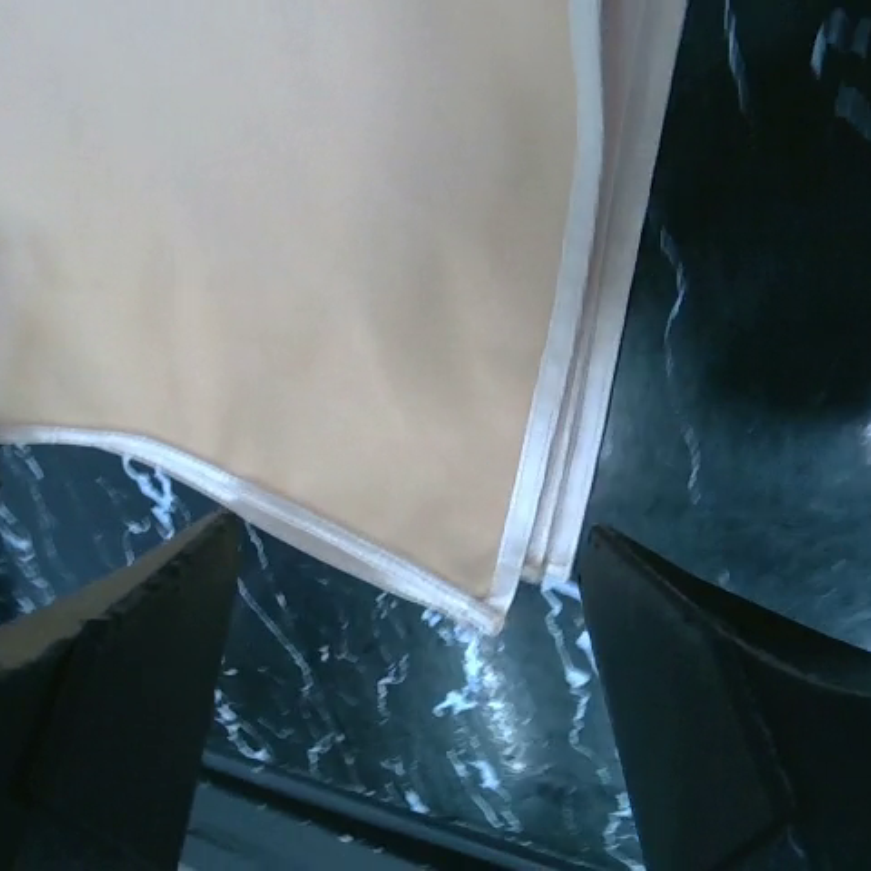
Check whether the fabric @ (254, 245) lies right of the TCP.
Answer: Nope
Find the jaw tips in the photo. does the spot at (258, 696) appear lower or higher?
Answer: Lower
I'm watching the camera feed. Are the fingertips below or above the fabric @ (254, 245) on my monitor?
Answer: Below
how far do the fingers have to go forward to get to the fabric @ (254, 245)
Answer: 3.9in
